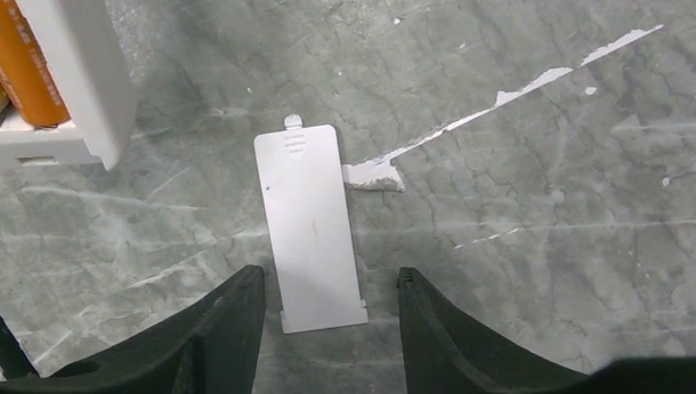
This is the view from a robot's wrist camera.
depth at the point at (25,225): 0.15 metres
the point at (396,35) to the point at (341,330) dist: 0.09 metres
the point at (341,330) distance from viewpoint: 0.16 metres
